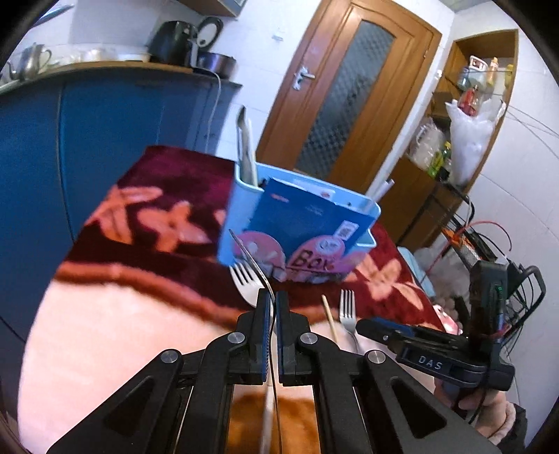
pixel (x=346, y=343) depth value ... 0.21 meters
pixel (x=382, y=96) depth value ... 1.08 meters
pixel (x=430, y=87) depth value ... 0.92 meters
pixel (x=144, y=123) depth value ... 0.60 meters
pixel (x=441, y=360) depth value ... 0.11 meters
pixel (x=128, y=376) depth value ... 0.11 meters
